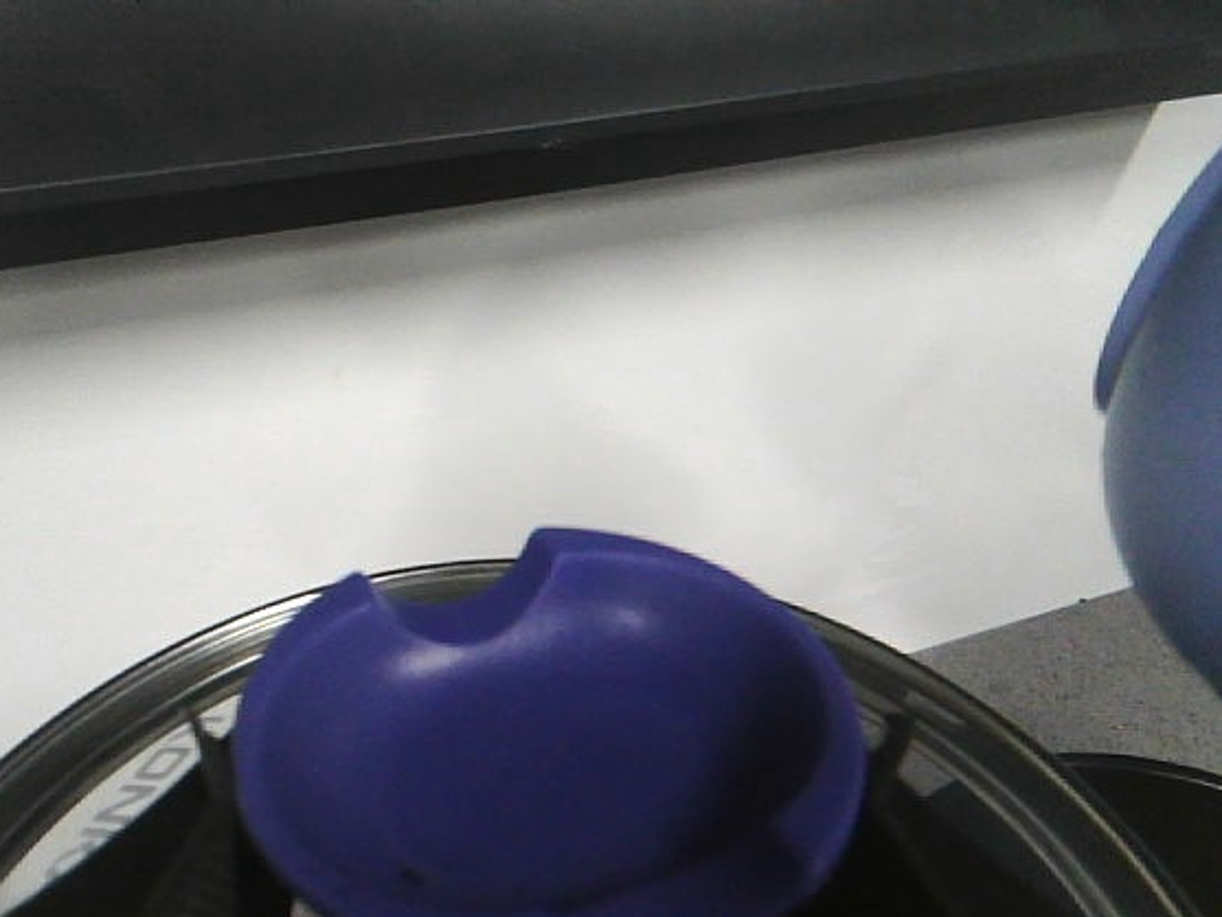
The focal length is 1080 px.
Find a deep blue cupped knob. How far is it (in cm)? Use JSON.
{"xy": [547, 777], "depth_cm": 10.3}
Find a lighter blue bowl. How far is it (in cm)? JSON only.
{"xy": [1187, 439], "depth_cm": 22.0}
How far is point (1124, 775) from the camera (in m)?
0.388
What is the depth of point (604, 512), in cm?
46.9
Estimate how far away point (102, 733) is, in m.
0.189
